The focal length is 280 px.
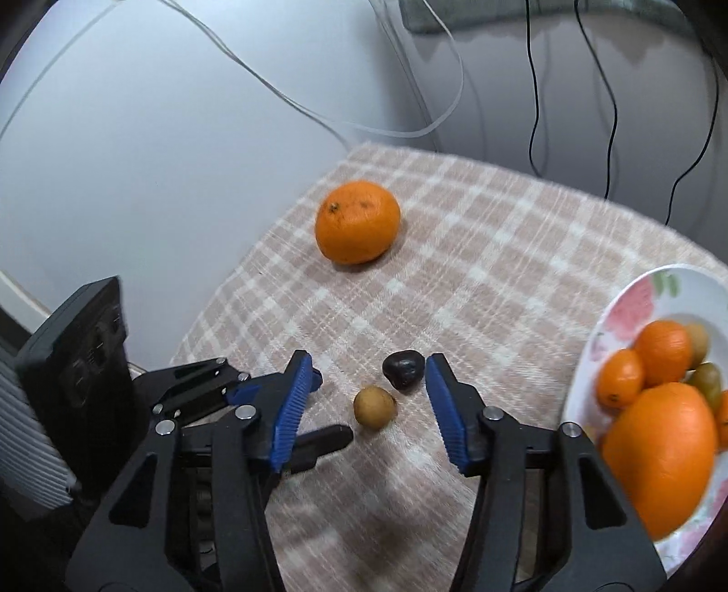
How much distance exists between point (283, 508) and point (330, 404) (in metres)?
0.09

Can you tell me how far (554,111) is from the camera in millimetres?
260

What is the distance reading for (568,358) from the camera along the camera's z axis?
0.13m

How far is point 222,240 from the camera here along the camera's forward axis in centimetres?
31.1

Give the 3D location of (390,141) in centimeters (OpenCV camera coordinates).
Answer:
(4.0, -24.3, 42.1)

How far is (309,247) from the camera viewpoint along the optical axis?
0.28m

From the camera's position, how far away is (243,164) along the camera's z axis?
0.951 feet

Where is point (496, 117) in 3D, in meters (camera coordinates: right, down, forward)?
(0.203, -0.266, 0.345)

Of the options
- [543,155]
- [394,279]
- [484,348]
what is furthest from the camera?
[543,155]

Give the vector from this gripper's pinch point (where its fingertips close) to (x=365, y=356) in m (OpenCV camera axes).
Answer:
(-0.001, 0.011, 0.062)

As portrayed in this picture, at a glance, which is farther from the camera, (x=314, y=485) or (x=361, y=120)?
(x=361, y=120)

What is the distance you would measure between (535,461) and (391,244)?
0.20 m

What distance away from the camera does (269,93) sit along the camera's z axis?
26.7cm

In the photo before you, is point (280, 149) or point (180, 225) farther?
point (280, 149)

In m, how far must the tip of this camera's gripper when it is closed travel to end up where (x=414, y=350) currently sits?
0.06

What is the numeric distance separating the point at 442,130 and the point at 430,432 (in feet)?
1.63

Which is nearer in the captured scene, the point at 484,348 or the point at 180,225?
the point at 484,348

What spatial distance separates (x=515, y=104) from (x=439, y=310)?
1.136 feet

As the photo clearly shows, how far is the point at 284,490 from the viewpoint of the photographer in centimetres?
15.3

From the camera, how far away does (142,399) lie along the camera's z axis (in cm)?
11.7

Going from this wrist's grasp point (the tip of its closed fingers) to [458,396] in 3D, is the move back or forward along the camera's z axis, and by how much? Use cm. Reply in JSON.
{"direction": "back", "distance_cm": 4.2}

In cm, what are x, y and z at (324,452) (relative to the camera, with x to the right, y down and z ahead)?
(-2.1, 8.2, 12.2)

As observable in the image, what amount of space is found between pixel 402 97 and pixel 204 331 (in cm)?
46.4

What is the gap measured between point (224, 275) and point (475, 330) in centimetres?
30.2

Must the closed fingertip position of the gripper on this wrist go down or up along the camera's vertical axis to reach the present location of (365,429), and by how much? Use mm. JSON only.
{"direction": "down", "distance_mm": 53}

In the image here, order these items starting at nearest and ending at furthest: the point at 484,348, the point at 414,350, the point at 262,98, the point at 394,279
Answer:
the point at 484,348
the point at 414,350
the point at 394,279
the point at 262,98

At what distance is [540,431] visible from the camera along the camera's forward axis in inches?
2.68
